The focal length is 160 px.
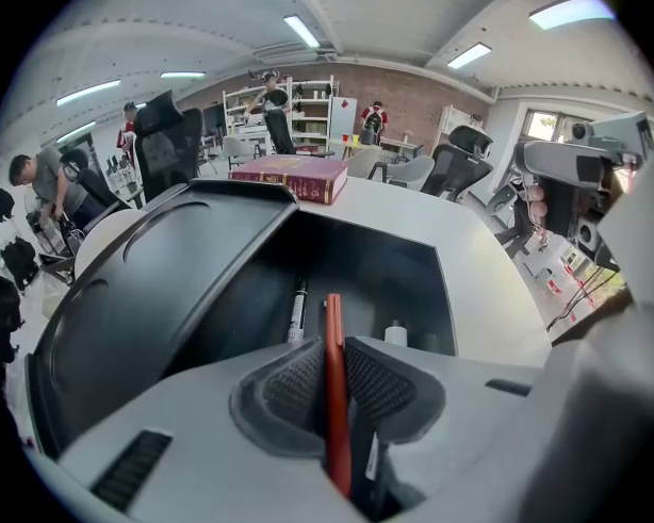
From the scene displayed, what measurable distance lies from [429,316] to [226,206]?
0.573 ft

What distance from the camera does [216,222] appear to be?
0.337 feet

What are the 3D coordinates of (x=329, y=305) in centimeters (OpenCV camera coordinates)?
(0.2, 3.7, 13.2)

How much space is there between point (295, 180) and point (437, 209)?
311 mm

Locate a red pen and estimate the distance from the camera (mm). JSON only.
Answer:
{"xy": [332, 316], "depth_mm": 127}

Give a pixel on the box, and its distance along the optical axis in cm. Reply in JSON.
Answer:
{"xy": [415, 268], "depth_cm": 12.3}

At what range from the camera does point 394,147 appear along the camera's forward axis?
3.295 m

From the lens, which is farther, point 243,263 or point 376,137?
point 376,137

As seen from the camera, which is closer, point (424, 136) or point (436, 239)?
point (436, 239)

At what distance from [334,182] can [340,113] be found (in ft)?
13.554

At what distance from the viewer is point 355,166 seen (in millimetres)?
1091

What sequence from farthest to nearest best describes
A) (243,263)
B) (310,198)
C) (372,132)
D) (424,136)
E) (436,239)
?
1. (424,136)
2. (372,132)
3. (310,198)
4. (436,239)
5. (243,263)

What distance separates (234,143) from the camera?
1588mm

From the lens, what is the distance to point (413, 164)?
3.380 ft

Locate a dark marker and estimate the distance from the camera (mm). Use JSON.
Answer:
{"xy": [297, 310], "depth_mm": 122}

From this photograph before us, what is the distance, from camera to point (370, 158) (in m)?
1.090

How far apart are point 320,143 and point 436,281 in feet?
14.770

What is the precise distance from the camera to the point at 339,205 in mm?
272

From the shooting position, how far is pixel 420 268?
0.121 meters

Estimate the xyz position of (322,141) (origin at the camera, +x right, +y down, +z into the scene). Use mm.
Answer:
(-137, -2979, 3419)
